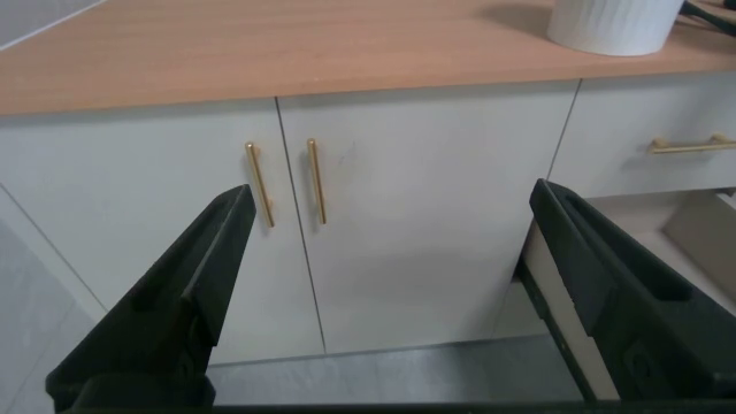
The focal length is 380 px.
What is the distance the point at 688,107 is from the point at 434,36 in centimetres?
37.1

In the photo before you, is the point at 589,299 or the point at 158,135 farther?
the point at 158,135

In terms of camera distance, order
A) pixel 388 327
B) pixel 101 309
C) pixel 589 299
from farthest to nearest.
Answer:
1. pixel 388 327
2. pixel 101 309
3. pixel 589 299

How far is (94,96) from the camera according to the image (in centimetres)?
39.8

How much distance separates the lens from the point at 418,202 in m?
0.57

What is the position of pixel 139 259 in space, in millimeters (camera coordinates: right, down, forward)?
(-346, 74, 569)

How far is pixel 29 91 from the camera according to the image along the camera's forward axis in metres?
0.40

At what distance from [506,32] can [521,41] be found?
0.146ft

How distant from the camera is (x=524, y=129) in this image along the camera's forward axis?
0.51m

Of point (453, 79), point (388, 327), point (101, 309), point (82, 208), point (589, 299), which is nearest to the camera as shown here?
point (589, 299)

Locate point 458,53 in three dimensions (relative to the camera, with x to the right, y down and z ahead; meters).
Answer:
(0.114, -0.194, 0.459)

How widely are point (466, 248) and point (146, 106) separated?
0.52m

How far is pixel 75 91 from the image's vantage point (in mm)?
405

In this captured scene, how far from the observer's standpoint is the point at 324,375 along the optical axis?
35.75 inches

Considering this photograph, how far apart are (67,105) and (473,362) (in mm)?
932

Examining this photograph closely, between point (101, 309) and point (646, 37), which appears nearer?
point (646, 37)

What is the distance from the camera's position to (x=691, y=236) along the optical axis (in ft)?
2.32

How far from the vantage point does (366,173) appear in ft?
1.70

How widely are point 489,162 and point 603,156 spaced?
0.18 m

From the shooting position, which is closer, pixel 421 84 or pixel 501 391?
pixel 421 84

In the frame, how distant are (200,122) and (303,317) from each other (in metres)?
0.44

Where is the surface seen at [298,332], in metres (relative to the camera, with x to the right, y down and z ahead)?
(-0.138, 0.250, 0.765)

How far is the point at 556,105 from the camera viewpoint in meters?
0.48
